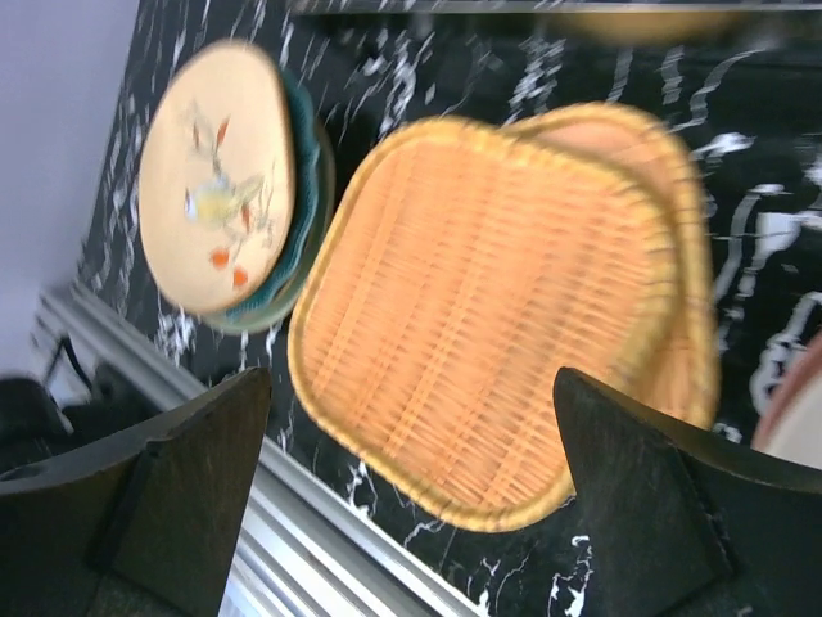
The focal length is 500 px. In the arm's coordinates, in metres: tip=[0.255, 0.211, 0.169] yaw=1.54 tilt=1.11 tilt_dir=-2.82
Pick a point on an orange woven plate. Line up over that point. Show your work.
Orange woven plate: pixel (681, 384)
Where the gripper would land: (577, 376)
Error right in the image ≈ 0.054 m
Error up in the image ≈ -0.004 m
Image right, in the arm's axes = (cos(yaw), sin(yaw)) = (cos(1.54), sin(1.54)) = (0.031, 1.000)
Image up, in the arm's axes = (-sin(yaw), cos(yaw)) = (-1.000, 0.031)
Move = error right × image right + error up × image up = 0.054 × (0.031, 1.000) + (-0.004) × (-1.000, 0.031) = (0.006, 0.054) m
New position = tip + move = (0.255, 0.211) + (0.006, 0.054) = (0.261, 0.265) m
Length of the move = √(0.006² + 0.054²) = 0.054 m
Lined up already (within 0.02 m)? 0.054 ≥ 0.02, so no
